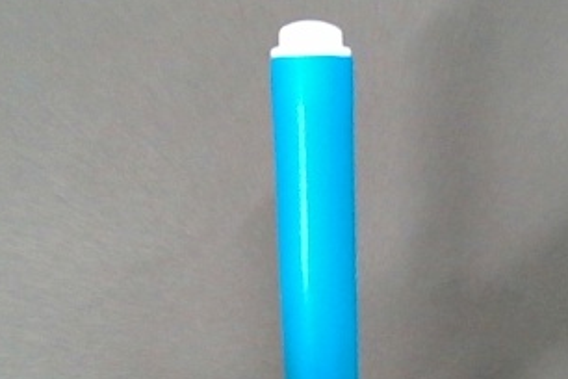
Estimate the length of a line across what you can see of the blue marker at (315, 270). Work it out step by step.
True span ≈ 1.4 cm
Opposite edges: (281, 272), (356, 269)
Apparent span = √((356 - 281)² + (272 - 269)²) = 75 px
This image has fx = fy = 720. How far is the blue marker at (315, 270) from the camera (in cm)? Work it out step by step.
Distance from the camera = focal length · true span / apparent span = 720 · 1.4 / 75 = 13.4 cm
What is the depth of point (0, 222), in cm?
20.4
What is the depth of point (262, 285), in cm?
20.7
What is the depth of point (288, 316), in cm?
14.3
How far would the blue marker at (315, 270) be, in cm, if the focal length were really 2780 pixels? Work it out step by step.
Distance from the camera = focal length · true span / apparent span = 2780 · 1.4 / 75 = 51.9 cm
